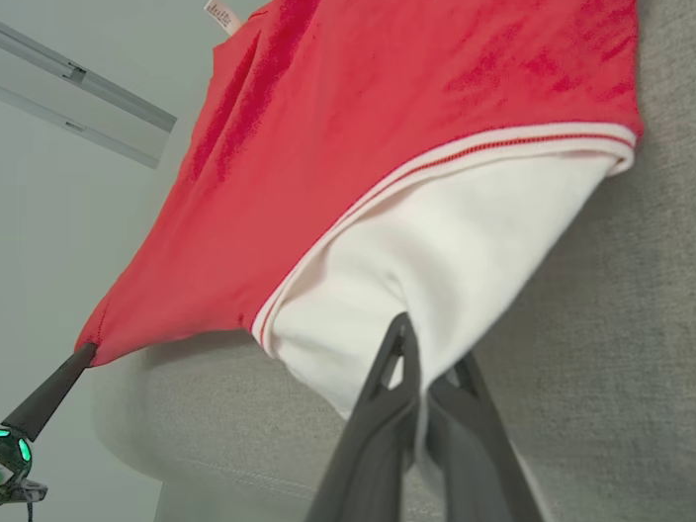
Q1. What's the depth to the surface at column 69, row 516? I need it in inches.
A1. ~35.3 inches

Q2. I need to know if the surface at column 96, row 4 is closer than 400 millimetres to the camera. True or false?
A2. False

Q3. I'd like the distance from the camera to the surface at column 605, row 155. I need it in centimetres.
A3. ~11.3 centimetres

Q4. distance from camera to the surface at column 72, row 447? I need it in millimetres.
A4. ~923 millimetres

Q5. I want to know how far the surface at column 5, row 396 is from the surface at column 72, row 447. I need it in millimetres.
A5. ~142 millimetres

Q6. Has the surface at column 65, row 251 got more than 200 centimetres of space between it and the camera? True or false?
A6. False

